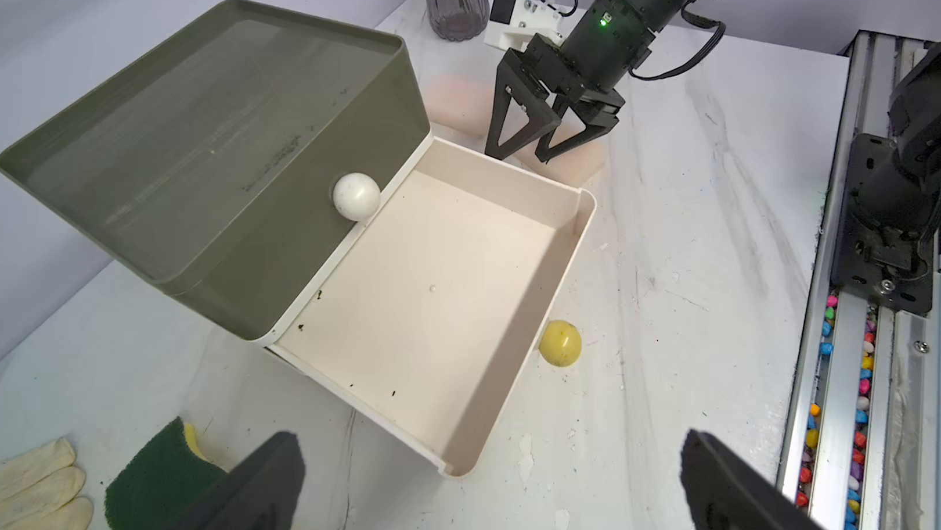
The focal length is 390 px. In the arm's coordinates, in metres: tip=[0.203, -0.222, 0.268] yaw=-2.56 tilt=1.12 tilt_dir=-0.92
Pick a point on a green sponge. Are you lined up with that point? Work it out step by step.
Green sponge: at (155, 480)
Where the gripper would land if it went straight down: (539, 518)
Offset right in the image ~ -0.311 m
Offset up in the image ~ 0.024 m
Image right, in the arm's axes = (cos(yaw), sin(yaw)) = (cos(-2.56), sin(-2.56)) = (-0.836, -0.549)
Image up, in the arm's axes = (-sin(yaw), cos(yaw)) = (0.549, -0.836)
Move = offset right * image right + offset up * image up = -0.311 * (-0.836, -0.549) + 0.024 * (0.549, -0.836) = (0.273, 0.151) m
Goal = tip + move = (0.203, -0.222) + (0.273, 0.151) = (0.476, -0.071) m
Length of the move = sqrt(0.273**2 + 0.151**2) = 0.312 m
Lined up (within 0.02 m)? 0.312 >= 0.02, so no
